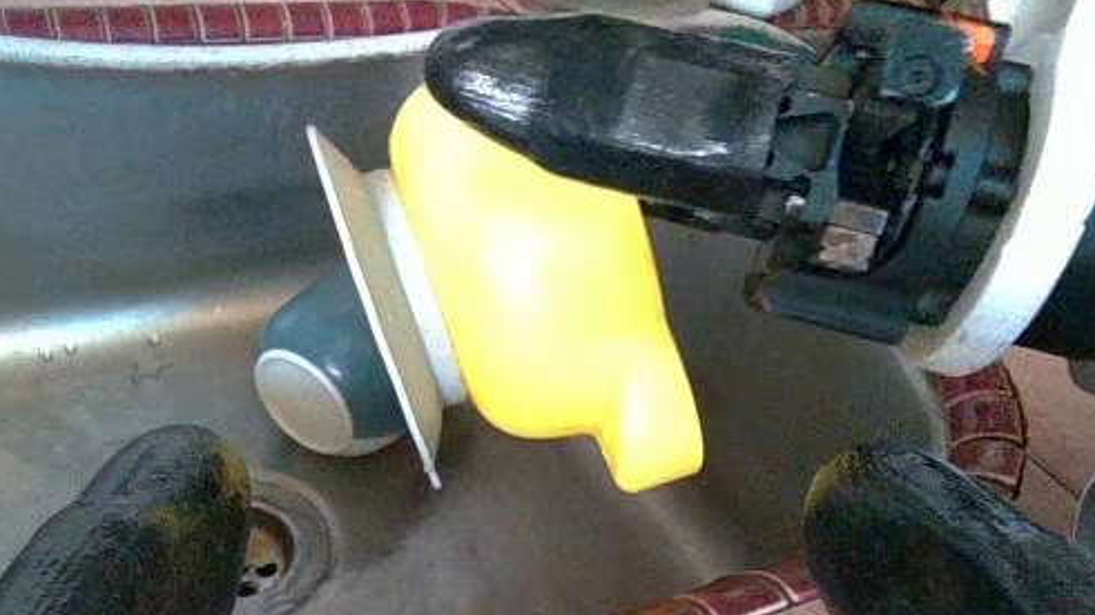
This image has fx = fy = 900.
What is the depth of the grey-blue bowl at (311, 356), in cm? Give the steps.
Real size ≈ 7.3 cm
Opposite edges: (290, 301), (350, 455)
Size in the image = √((350 − 290)² + (455 − 301)²) = 165 px
Depth = focal length × real size / size in the image = 900 × 7.3 / 165 = 39.8 cm
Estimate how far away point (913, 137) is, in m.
0.15
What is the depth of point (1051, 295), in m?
0.16
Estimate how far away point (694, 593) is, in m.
0.20
